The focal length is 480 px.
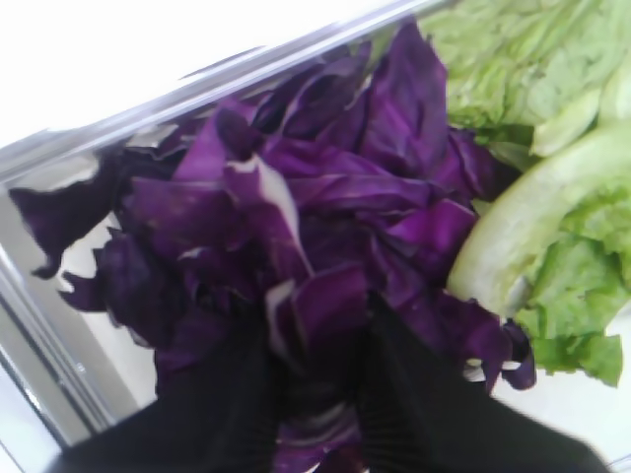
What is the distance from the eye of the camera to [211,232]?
0.113 metres

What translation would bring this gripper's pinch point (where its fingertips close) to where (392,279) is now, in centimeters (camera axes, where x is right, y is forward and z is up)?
(2.0, 1.4, 1.0)

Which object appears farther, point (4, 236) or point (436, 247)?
point (436, 247)

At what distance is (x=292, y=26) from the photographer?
5.36 inches

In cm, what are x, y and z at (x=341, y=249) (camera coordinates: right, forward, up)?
(0.7, 13.0, -1.0)

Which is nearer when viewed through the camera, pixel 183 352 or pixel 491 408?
pixel 491 408

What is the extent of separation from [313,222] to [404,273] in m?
0.032

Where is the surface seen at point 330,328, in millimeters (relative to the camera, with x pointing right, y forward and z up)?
(3, 102, -24)

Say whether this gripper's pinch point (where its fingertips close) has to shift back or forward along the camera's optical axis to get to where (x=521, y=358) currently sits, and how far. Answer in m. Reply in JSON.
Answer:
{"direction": "forward", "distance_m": 0.034}

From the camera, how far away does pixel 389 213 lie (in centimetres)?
12.9

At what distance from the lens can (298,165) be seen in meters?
0.117

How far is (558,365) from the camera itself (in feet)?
0.512

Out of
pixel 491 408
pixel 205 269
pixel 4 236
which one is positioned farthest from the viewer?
pixel 205 269

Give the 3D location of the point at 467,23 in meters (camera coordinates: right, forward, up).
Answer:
(0.036, 0.117, 0.046)

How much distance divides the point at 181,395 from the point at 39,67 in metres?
0.105

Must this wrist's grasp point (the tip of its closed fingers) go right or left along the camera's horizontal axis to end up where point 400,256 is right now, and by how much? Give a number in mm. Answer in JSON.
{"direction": "right", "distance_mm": 23}

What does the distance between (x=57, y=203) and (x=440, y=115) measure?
0.308 ft

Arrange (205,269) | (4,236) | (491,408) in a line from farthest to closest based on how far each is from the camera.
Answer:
(205,269) → (4,236) → (491,408)

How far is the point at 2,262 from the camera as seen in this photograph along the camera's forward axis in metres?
0.100

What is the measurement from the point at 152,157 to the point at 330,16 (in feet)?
0.205

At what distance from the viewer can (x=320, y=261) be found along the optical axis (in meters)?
0.128

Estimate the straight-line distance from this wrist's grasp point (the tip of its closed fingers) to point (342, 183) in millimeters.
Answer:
36

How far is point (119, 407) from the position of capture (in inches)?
6.17

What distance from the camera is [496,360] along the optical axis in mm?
137

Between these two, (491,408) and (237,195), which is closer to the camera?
(491,408)

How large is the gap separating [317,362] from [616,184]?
9.0 centimetres
